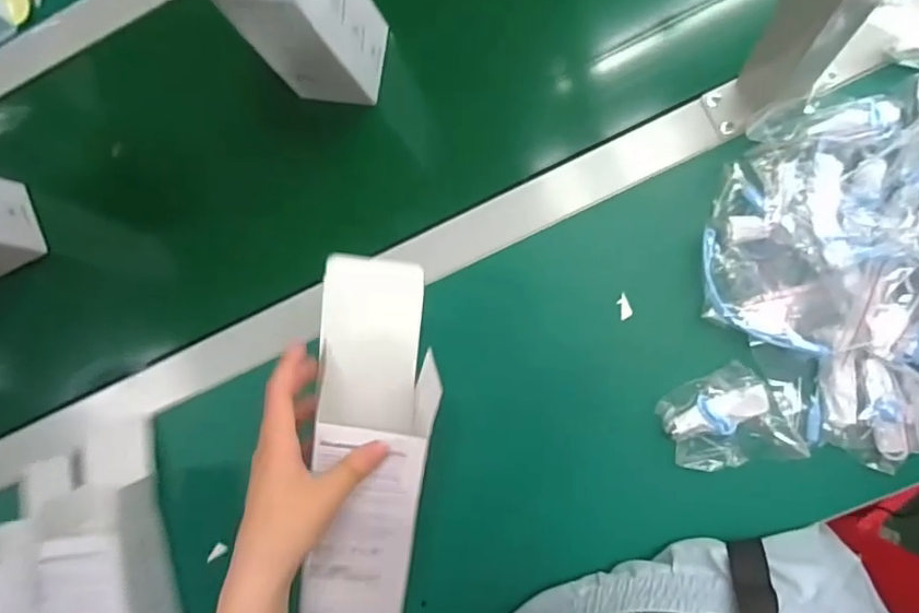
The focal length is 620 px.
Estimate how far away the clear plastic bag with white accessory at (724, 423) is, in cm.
47.4
